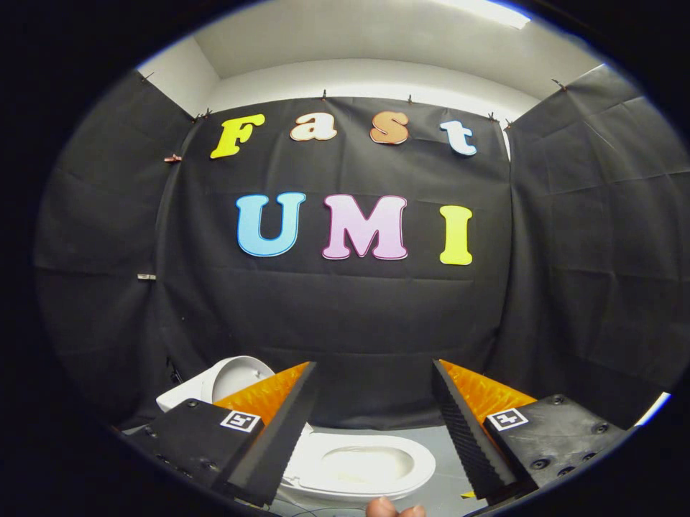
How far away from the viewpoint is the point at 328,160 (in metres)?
1.05

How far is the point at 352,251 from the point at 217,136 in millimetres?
1238

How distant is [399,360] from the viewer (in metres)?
0.92

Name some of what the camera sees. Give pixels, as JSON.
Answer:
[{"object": "person", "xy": [389, 512]}]

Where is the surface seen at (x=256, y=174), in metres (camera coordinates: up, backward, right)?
(0.480, -1.064, -0.456)

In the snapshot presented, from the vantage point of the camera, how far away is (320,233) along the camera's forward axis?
99.5cm

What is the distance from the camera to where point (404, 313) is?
93.1 cm

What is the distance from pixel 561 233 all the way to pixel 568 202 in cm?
16.2

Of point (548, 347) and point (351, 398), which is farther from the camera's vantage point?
point (351, 398)

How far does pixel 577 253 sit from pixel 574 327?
1.101ft

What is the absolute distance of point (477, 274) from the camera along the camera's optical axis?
934 mm

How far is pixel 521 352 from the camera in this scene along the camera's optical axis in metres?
0.76

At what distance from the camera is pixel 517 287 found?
86.1cm

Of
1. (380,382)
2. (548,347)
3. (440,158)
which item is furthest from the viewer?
(440,158)

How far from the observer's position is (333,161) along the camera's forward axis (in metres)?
1.05

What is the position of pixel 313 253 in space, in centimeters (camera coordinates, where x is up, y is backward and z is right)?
(2.6, -98.3, -13.2)

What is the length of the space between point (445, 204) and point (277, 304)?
90.2 centimetres
